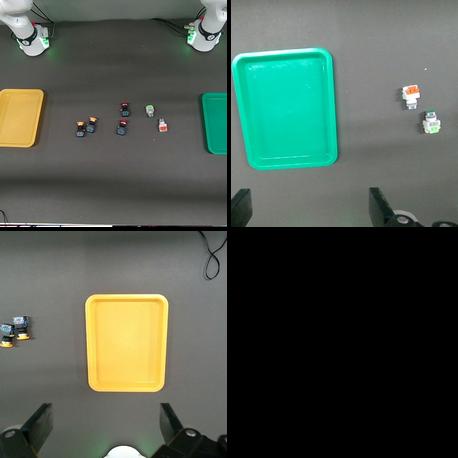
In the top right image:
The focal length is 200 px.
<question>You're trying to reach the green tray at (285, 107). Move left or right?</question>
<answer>left</answer>
